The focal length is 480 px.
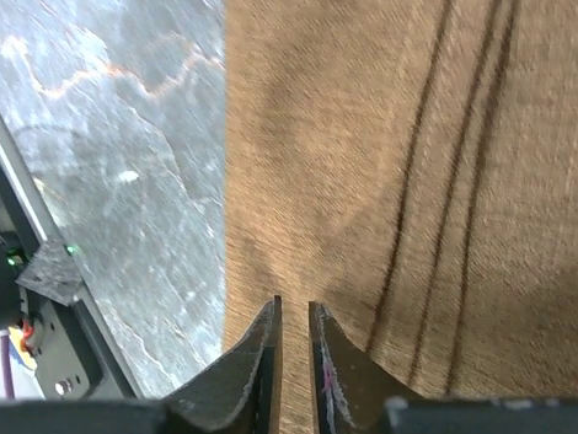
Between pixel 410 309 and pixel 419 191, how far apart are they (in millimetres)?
35

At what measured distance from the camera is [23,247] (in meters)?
0.325

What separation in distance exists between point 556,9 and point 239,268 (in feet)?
0.419

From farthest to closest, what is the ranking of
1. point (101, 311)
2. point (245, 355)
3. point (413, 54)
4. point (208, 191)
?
point (101, 311)
point (208, 191)
point (413, 54)
point (245, 355)

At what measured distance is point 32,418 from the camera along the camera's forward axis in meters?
0.033

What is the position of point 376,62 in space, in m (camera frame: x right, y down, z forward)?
(0.025, -0.044, 0.139)

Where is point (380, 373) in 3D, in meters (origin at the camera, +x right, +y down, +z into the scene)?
(0.017, 0.030, 0.089)

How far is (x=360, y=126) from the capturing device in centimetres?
14.5

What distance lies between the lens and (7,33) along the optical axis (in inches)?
12.00

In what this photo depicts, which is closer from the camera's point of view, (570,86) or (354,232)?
(570,86)

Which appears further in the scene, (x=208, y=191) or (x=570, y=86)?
(x=208, y=191)

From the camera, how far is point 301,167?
0.160m

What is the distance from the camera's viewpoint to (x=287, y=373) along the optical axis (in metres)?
0.172

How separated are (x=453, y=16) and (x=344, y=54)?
3.3 centimetres

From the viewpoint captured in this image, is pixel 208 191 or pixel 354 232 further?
pixel 208 191

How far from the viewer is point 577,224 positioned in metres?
0.110

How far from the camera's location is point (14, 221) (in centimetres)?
33.0

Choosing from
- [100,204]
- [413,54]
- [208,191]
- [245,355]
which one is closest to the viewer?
[245,355]

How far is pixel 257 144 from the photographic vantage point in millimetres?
171

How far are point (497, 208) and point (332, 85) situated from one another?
6.1cm

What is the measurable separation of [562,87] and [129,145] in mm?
188

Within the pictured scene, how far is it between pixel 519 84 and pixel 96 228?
0.760ft

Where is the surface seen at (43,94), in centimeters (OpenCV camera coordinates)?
(-14.3, -7.2, 28.8)
